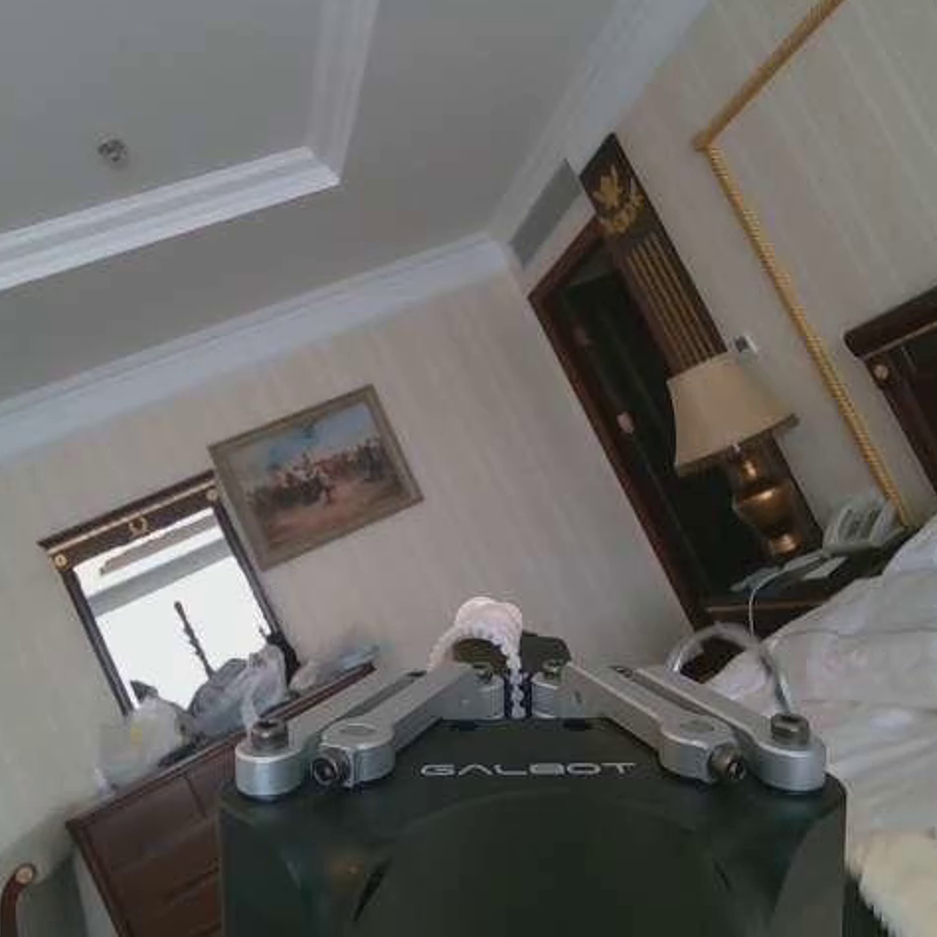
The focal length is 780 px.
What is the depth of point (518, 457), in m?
3.919
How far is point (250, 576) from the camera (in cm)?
341.3
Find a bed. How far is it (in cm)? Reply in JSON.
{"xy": [934, 643], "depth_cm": 128.2}
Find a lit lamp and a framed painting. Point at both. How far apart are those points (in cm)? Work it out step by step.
Lit lamp: at (732, 414), depth ≈ 257.0 cm
Framed painting: at (317, 475), depth ≈ 361.6 cm
Offset across the image ≈ 157.7 cm
Depth offset = 361.6 − 257.0 = 104.6 cm
Distance = √(offset across the image² + depth offset²) = √(157.7² + 104.6²) = 189.2 cm
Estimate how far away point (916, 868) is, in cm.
29.5
